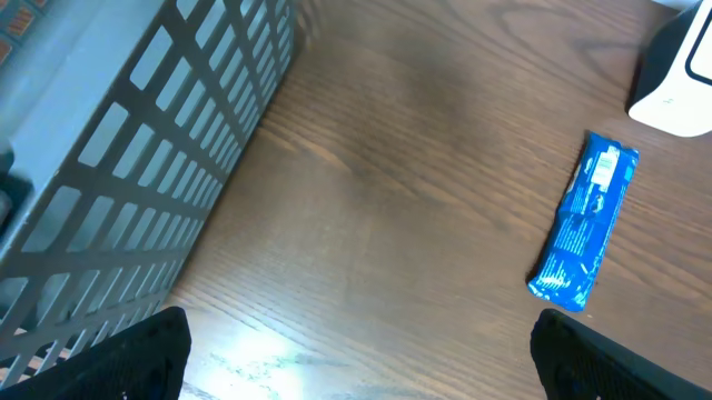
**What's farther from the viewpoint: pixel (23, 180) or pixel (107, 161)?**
Pixel (107, 161)

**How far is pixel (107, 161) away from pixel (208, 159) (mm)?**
111 millimeters

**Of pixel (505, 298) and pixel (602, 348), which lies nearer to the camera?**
Pixel (602, 348)

